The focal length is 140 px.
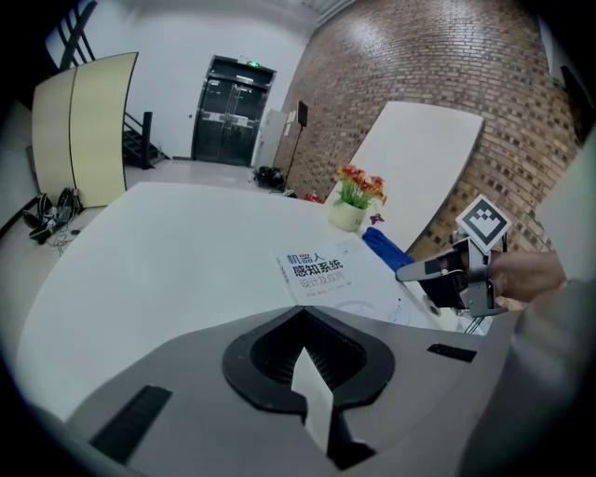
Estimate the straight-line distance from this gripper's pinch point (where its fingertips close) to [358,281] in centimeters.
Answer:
17.0

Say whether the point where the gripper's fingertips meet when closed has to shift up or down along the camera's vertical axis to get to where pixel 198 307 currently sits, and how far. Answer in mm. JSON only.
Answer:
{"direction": "down", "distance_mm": 25}

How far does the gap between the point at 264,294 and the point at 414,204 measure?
3.265 ft

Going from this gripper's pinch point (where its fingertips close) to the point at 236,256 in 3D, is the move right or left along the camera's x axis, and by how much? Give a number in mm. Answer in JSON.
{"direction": "left", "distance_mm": 109}

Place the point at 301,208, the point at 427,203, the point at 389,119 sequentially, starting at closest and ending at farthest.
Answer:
the point at 301,208 < the point at 427,203 < the point at 389,119

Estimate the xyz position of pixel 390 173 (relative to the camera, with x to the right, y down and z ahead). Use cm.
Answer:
(66.5, -47.5, 89.6)

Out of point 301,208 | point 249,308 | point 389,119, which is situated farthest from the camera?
point 389,119

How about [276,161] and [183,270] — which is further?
[276,161]

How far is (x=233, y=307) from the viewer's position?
143mm

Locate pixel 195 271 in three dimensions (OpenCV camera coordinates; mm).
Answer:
(-142, 46, 159)

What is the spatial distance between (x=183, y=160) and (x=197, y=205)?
197.18 inches

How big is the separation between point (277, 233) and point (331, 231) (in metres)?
0.162

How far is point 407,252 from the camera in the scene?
763 mm

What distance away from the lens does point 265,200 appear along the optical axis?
41.4 centimetres

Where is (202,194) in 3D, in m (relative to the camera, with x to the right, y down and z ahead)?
(-0.270, -0.118, 0.330)

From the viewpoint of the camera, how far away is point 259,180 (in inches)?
116.72

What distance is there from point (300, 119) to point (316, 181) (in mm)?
1071

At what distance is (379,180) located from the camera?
370 millimetres

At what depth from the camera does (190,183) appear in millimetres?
2155

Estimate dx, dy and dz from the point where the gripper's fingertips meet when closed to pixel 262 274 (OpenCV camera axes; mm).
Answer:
(-65, 0, 86)

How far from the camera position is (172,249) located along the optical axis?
0.557 ft

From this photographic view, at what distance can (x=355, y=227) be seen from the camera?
42.8 centimetres

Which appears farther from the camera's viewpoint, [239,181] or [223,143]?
[223,143]

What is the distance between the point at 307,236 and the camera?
1.058ft

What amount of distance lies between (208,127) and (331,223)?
5117 mm

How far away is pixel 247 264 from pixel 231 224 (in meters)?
0.110

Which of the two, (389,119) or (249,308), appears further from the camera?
(389,119)
